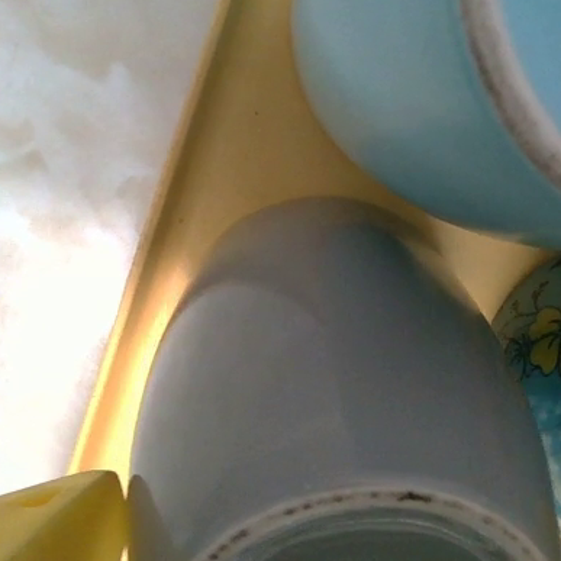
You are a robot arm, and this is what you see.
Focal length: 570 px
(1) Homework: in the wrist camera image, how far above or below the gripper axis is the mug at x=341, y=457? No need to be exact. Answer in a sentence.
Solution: To line the gripper up with the mug at x=341, y=457 in its own frame, it must move 3 centimetres up.
